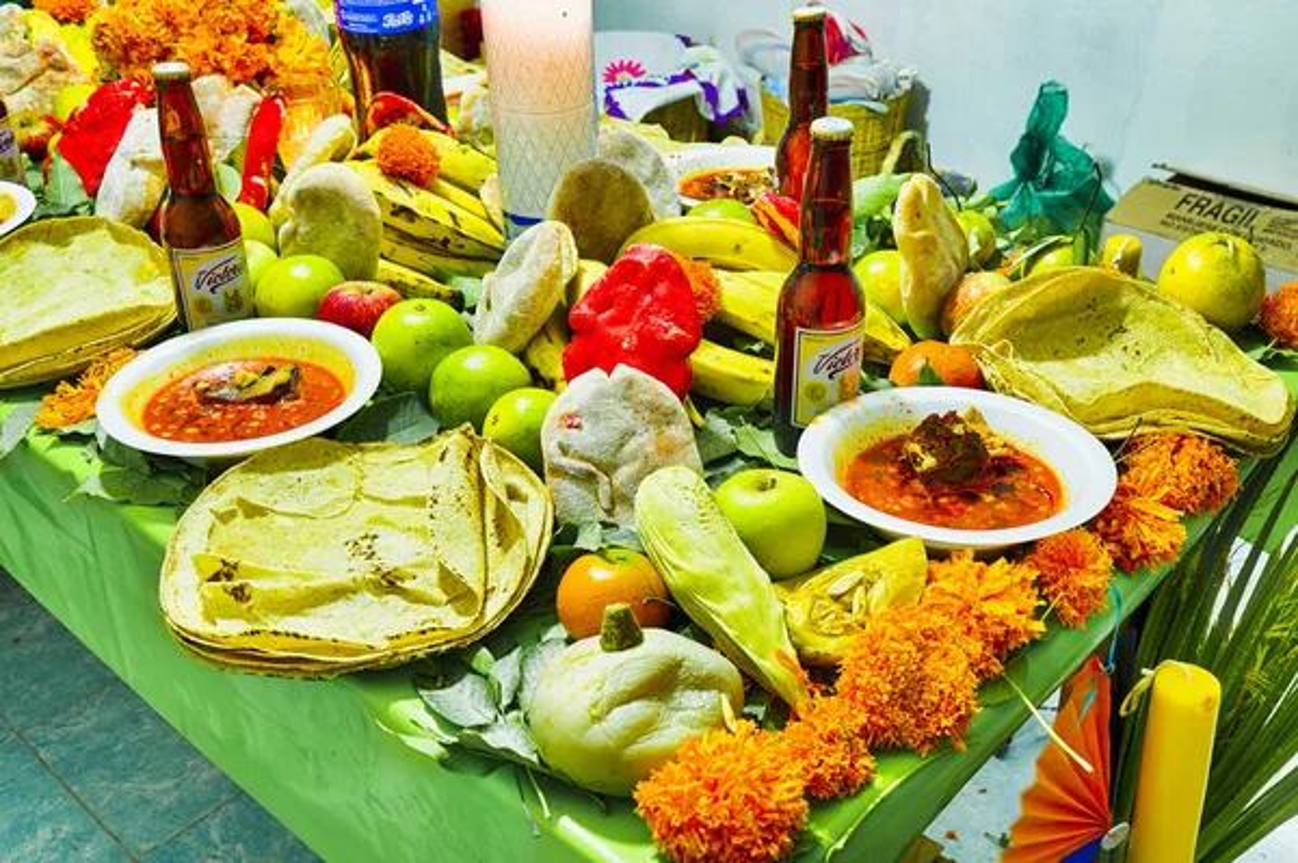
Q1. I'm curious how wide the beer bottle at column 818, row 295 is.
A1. It's about 5.2 cm across.

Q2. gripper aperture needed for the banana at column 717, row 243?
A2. Close to 3.2 cm.

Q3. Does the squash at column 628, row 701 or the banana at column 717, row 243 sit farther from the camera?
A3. The banana is the more distant one.

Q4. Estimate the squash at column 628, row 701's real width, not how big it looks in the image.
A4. roughly 11.1 cm

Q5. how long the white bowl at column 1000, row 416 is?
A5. It's 20.3 cm long.

